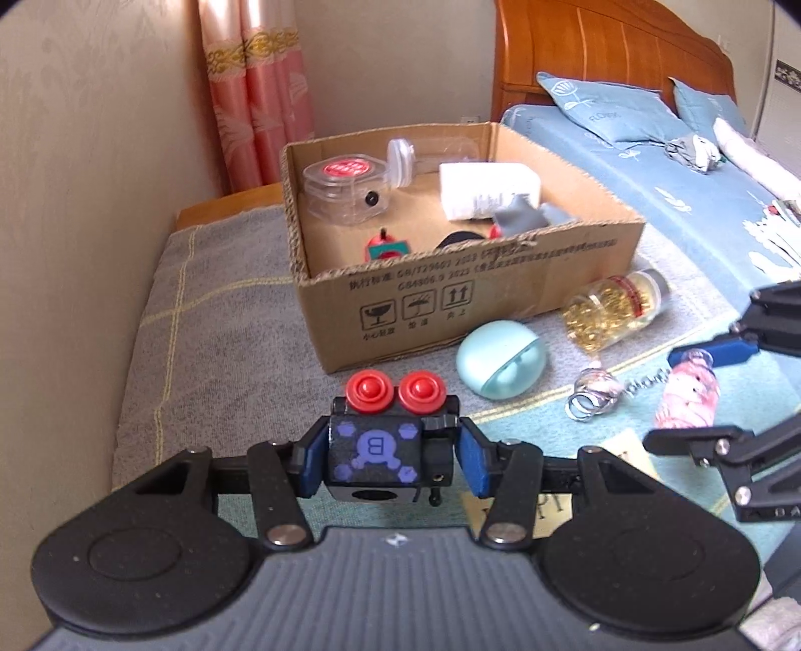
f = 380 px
Input: Which side of centre would the checked cloth at 210,350 appear on in a copy of this photo wrongly mirrored left-to-right twice, right or left?
(a) left
(b) right
Output: (a)
Input: To centre the checked cloth at 210,350 by extending the frame, which side should I extend, right or left?
(a) right
(b) left
Output: (b)
